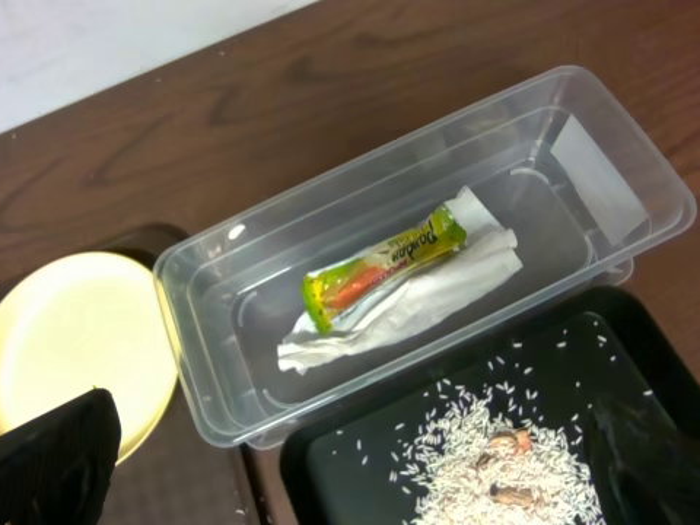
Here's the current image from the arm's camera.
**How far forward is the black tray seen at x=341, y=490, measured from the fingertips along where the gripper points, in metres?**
The black tray seen at x=341, y=490 is 0.168m ahead.

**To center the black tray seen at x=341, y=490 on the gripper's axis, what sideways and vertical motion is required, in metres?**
It's 0.004m left and 0.221m down.

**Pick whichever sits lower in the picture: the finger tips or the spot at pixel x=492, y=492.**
In the picture, the spot at pixel x=492, y=492 appears lower than the finger tips.

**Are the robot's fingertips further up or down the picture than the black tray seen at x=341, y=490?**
In the picture, the robot's fingertips appear further up.

